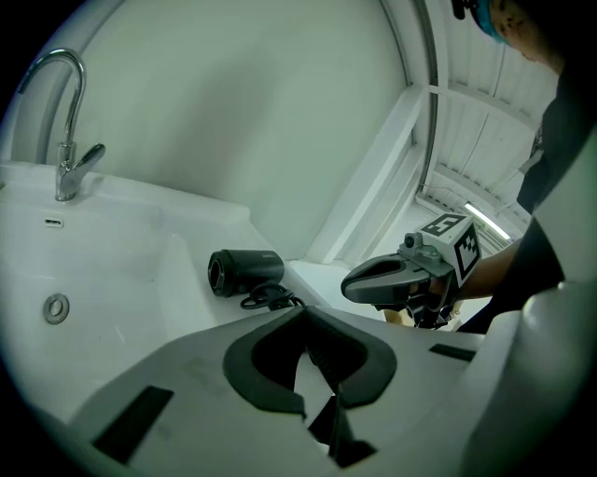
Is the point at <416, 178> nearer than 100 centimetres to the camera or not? Nope.
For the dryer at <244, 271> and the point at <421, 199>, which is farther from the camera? The point at <421, 199>.
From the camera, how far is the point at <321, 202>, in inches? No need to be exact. 38 inches.
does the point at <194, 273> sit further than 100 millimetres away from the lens Yep.
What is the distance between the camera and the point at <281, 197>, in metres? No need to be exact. 0.70 metres.
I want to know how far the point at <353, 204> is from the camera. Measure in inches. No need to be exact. 41 inches.
